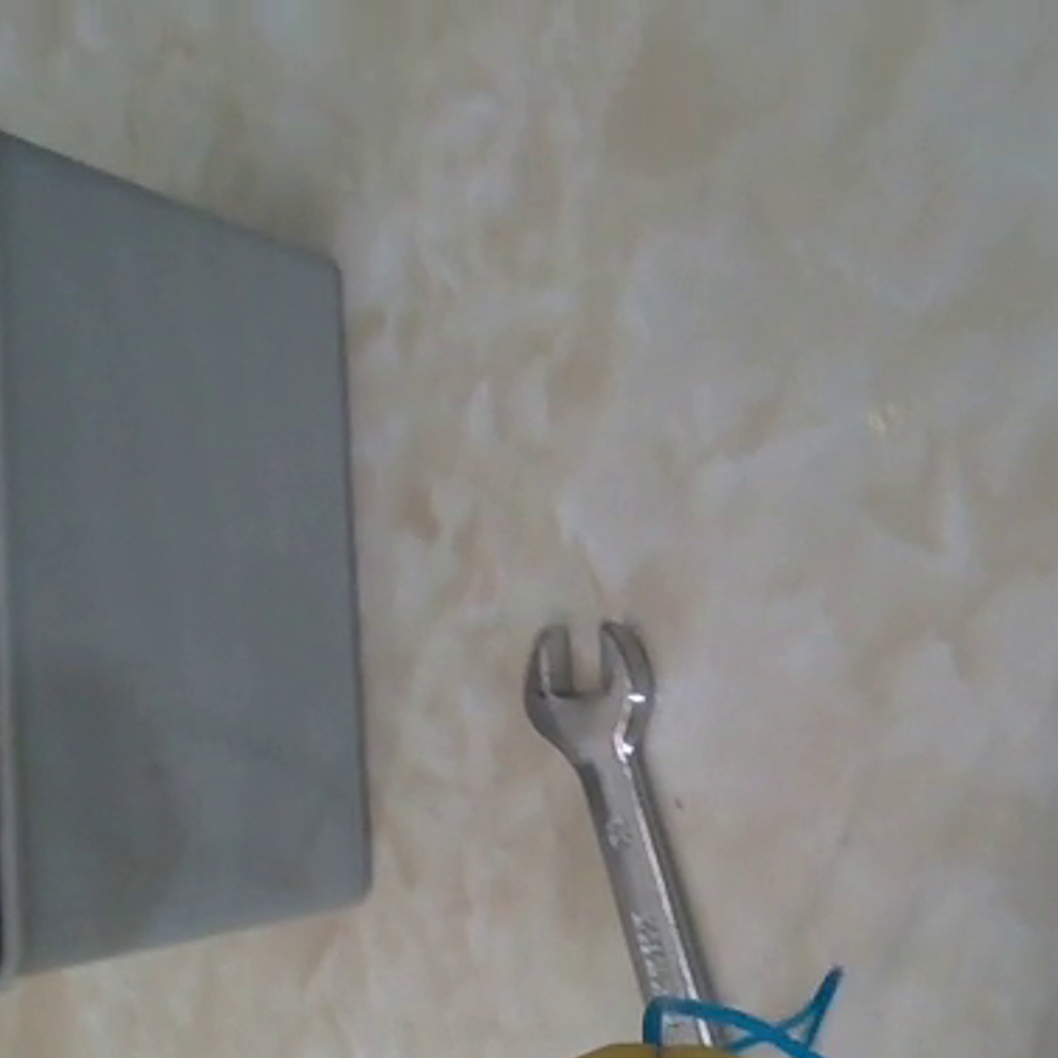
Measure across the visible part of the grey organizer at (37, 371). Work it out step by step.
Actual span ~ 14.6 cm
Edges: (23, 141), (63, 963)
Span in the image = sqrt((63 - 23)**2 + (963 - 141)**2) = 823 px
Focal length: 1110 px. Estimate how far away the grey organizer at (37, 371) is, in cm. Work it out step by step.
Depth = focal length * actual span / span in the image = 1110 * 14.6 / 823 = 19.7 cm
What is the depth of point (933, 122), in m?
0.172
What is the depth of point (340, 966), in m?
0.256
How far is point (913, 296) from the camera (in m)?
0.175
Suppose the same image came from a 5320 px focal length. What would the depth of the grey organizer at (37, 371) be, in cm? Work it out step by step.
Depth = focal length * actual span / span in the image = 5320 * 14.6 / 823 = 94.4 cm
